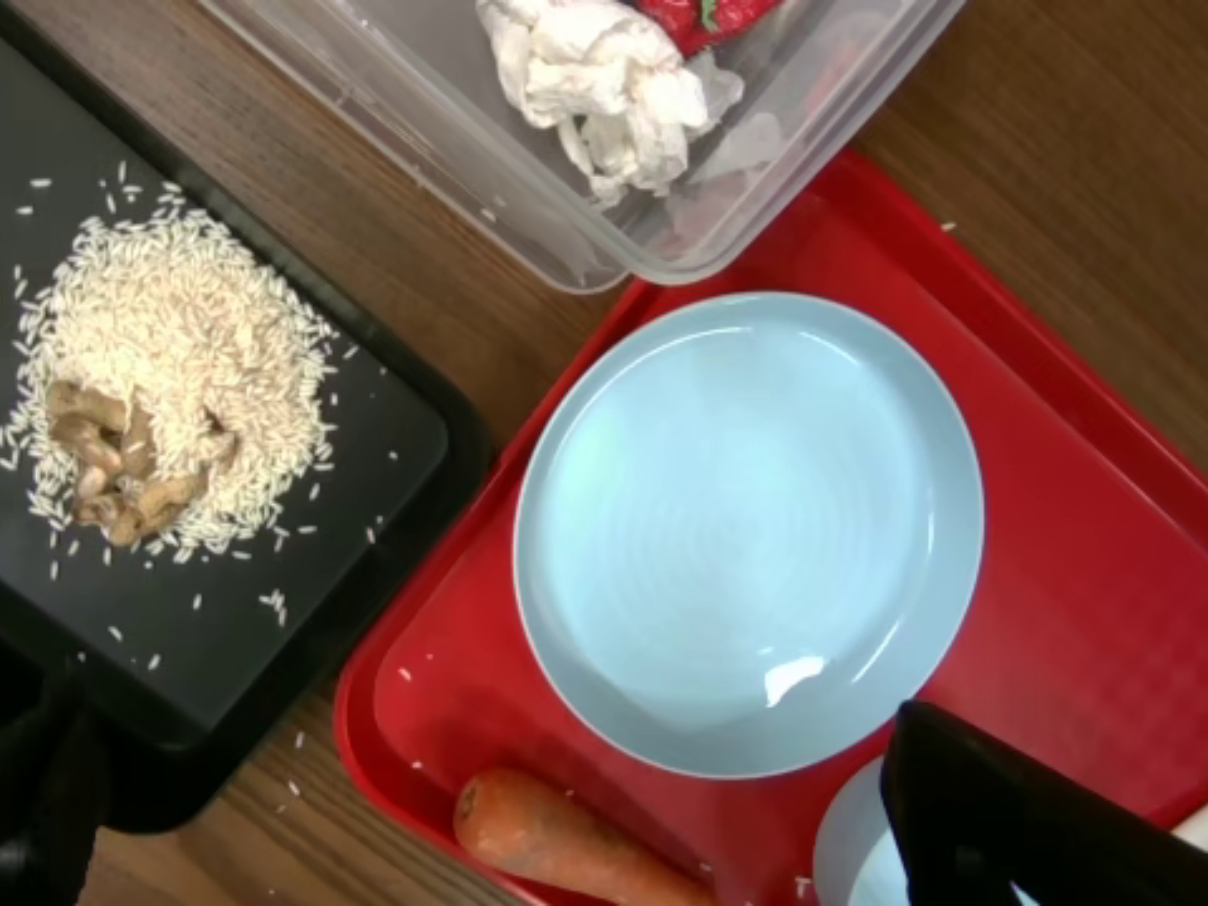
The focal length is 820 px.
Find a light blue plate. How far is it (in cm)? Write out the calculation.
Pixel: (753, 512)
Endpoints: (573, 709), (922, 360)
Apparent size = √((922 − 573)² + (709 − 360)²) = 494 px
Real size ≈ 18.6 cm
Distance from the camera = focal length × real size ÷ apparent size = 820 × 18.6 ÷ 494 = 30.9 cm
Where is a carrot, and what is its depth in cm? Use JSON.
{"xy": [524, 829], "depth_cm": 29.3}
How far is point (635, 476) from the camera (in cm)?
31.5
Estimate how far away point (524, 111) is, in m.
0.27
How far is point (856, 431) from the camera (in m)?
0.32
